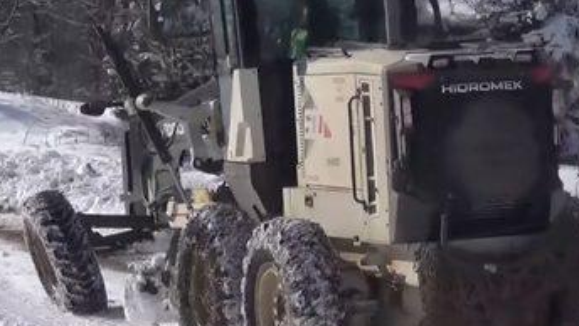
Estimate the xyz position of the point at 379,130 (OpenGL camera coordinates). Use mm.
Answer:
(507, 185, -8334)

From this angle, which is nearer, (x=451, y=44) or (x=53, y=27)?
(x=451, y=44)

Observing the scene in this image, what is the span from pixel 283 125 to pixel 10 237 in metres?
6.37

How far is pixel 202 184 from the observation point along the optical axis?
11.4m

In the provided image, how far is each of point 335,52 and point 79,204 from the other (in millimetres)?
9162

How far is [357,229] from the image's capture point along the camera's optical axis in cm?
868

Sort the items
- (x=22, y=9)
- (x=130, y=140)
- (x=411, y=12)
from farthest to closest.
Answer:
1. (x=22, y=9)
2. (x=130, y=140)
3. (x=411, y=12)

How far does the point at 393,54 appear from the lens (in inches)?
332

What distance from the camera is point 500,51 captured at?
842 cm

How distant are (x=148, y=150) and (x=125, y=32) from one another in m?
24.7

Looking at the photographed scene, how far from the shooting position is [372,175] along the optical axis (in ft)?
27.8

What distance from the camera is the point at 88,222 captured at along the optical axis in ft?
39.2

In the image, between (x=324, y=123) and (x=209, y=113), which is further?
(x=209, y=113)

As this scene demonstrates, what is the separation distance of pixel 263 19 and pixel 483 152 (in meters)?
1.99

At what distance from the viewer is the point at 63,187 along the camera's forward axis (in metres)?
18.9

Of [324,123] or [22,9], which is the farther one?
[22,9]

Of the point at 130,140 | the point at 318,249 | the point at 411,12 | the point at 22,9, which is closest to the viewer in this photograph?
the point at 318,249

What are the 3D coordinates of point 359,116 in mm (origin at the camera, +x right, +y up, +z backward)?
(402, 266, -8503)

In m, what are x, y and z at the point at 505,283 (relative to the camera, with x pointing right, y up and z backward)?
(1.21, -0.68, -8.30)

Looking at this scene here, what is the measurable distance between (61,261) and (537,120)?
14.2 ft

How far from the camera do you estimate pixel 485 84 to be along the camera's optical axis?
8313mm

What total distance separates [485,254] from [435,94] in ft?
3.18

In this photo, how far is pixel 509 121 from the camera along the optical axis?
840 cm
